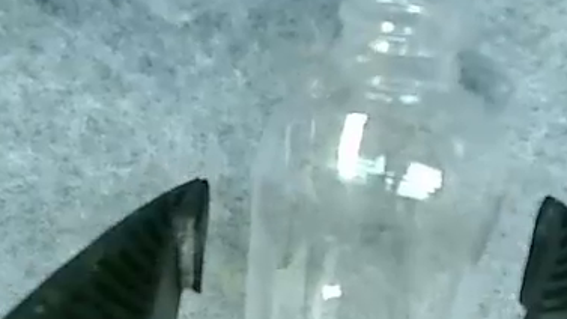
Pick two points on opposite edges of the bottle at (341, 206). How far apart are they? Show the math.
Actual span ≈ 4.9 cm
Edges: (253, 201), (495, 215)
Span in the image = √((495 − 253)² + (215 − 201)²) = 242 px
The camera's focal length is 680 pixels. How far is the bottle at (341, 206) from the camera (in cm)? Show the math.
Depth = focal length × actual span ÷ span in the image = 680 × 4.9 ÷ 242 = 13.8 cm
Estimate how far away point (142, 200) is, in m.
0.15
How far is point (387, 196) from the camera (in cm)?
13.1
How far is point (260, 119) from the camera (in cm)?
13.6
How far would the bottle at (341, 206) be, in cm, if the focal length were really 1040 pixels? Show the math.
Depth = focal length × actual span ÷ span in the image = 1040 × 4.9 ÷ 242 = 21.1 cm
